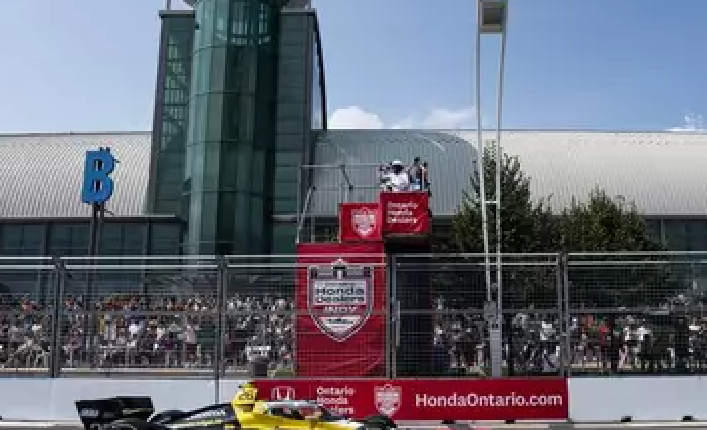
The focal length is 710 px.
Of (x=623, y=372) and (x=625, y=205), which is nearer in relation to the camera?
(x=623, y=372)

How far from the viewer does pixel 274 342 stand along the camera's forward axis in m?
14.9

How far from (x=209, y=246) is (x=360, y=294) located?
21.3 meters

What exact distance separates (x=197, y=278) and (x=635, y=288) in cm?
918

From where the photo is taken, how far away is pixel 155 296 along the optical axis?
15.1 meters

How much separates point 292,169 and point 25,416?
24.8 meters

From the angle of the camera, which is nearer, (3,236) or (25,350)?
(25,350)

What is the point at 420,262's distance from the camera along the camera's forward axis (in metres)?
15.1

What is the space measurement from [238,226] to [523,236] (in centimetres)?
1520

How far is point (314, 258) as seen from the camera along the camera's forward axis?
1659cm

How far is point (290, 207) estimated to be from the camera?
3749 cm

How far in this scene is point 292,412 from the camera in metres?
8.29

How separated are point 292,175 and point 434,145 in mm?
9164

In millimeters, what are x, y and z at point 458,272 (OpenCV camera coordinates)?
(2222, 1215, 14889)

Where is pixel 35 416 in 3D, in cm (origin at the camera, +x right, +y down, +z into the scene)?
(-673, 427, 1470)

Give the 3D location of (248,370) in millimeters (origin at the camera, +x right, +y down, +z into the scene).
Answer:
(-2232, 3296, 14792)

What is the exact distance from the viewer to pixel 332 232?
33168 mm

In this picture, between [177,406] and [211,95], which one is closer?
[177,406]

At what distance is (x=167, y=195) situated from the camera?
130 ft

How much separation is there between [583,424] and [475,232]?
1259 centimetres

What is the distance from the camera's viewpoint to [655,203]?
39572 millimetres
